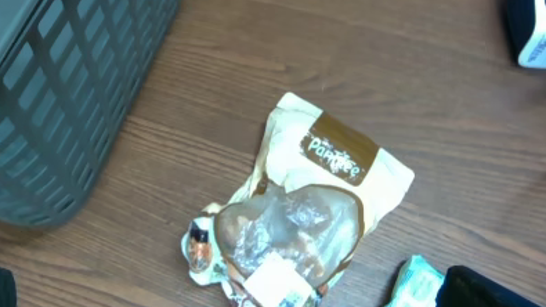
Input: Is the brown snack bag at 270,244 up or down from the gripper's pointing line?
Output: down
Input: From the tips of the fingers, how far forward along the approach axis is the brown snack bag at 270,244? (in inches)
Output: 9.2 in
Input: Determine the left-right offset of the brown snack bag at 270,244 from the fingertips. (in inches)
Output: right by 1.7 in
